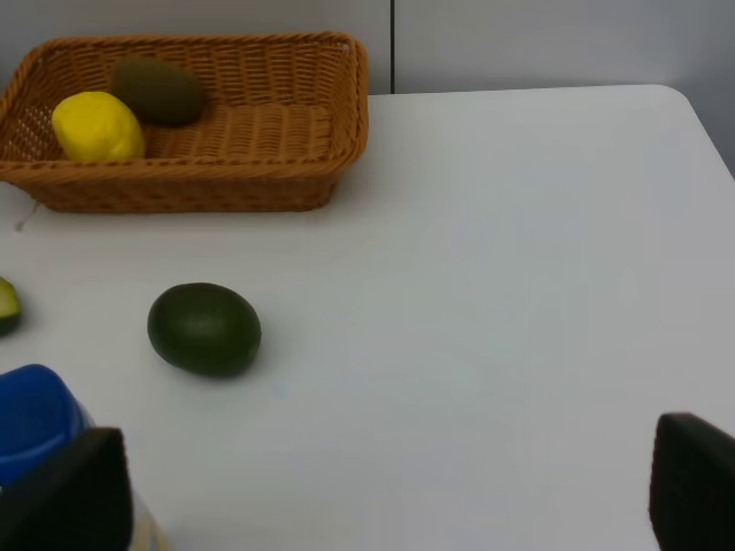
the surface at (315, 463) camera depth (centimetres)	42
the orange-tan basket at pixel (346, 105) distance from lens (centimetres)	60
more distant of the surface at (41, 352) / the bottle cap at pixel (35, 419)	surface at (41, 352)
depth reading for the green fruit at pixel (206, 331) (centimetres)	43
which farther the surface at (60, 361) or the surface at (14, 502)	surface at (60, 361)
